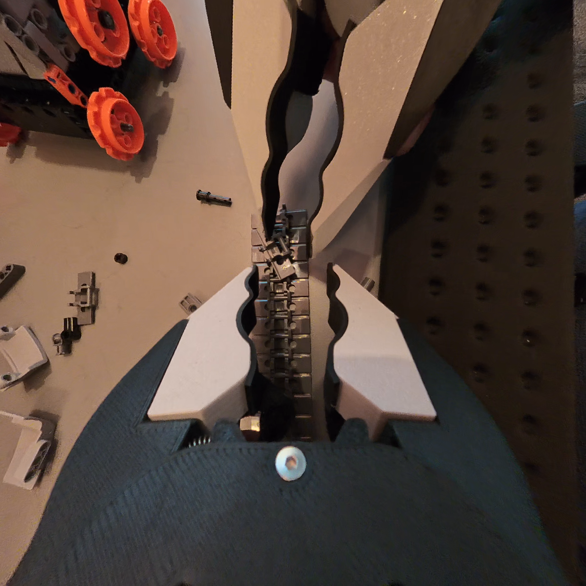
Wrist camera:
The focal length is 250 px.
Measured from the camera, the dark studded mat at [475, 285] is 0.133 meters away.
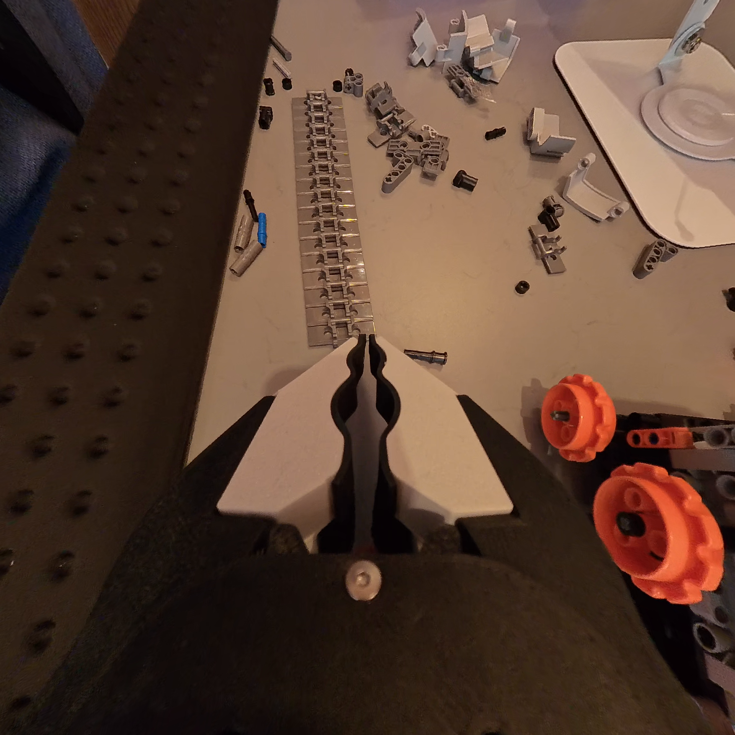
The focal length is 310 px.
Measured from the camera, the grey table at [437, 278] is 0.195 meters away.
